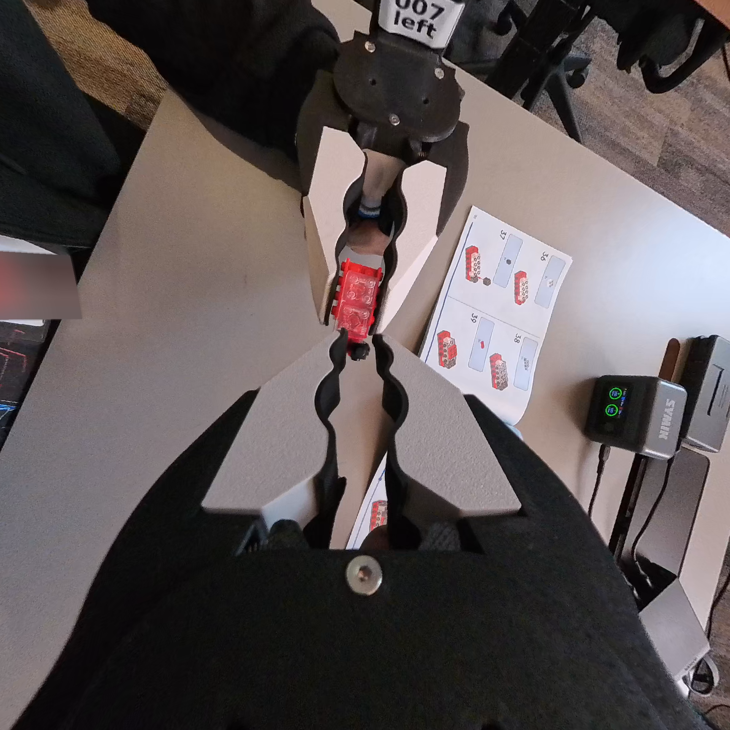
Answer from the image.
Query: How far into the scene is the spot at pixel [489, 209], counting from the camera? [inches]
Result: 13 inches
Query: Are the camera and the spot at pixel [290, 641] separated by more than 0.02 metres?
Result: yes
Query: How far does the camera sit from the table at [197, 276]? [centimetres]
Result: 26 centimetres
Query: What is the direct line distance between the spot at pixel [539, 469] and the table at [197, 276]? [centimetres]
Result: 28 centimetres
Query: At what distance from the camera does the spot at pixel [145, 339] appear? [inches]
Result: 10 inches
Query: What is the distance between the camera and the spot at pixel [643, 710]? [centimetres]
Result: 4 centimetres
